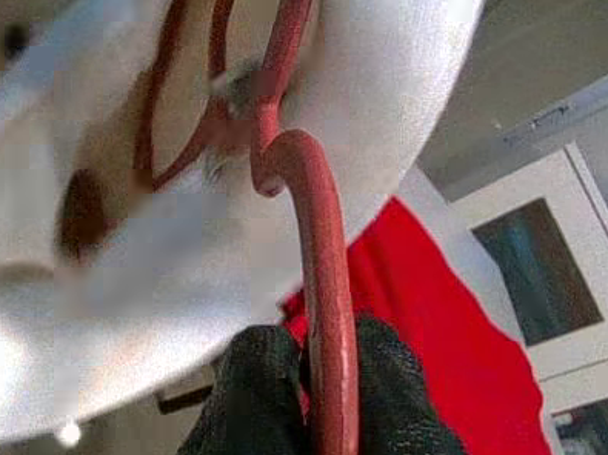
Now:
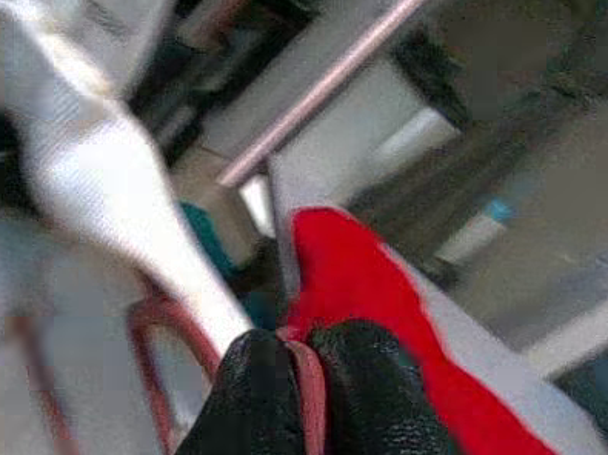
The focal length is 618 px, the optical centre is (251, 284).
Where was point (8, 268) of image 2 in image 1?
out of view
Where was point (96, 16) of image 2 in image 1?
out of view
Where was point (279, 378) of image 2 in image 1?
on the gripper
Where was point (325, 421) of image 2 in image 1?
on the gripper
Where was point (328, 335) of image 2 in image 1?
on the gripper
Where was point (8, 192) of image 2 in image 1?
out of view
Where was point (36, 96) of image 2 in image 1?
out of view
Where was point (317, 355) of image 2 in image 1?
on the gripper
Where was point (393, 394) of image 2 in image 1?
on the gripper
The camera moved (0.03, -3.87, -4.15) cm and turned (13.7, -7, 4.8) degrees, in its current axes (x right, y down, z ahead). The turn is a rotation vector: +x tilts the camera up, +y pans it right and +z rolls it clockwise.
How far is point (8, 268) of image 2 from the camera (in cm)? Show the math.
Same point in image 1: out of view, so can't triangulate
Depth ≈ 24.8 cm
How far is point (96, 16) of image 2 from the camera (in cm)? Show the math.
Same point in image 1: out of view, so can't triangulate
Depth ≈ 62.0 cm
